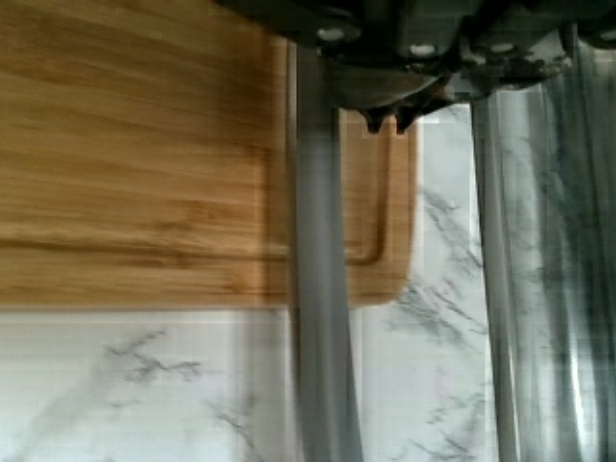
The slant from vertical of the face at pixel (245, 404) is 90 deg.
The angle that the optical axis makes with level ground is 52 deg.
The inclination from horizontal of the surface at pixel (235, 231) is 2 deg.
